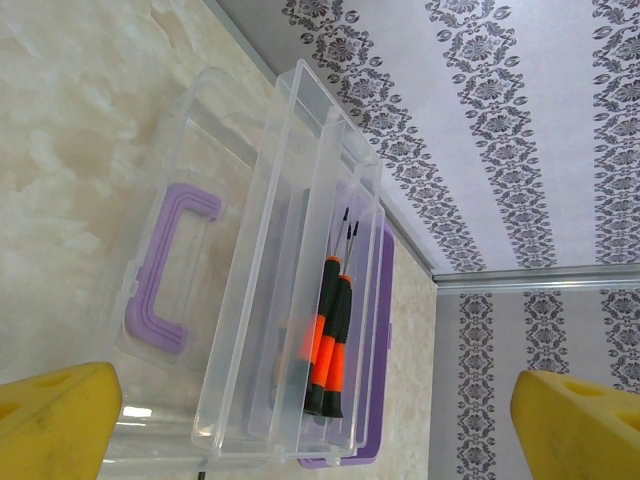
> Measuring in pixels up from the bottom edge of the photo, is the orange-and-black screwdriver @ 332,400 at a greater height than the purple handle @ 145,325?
No
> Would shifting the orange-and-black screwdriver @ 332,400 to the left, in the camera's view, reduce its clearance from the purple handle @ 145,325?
Yes
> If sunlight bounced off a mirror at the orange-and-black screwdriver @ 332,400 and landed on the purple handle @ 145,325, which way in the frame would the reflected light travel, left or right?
Left
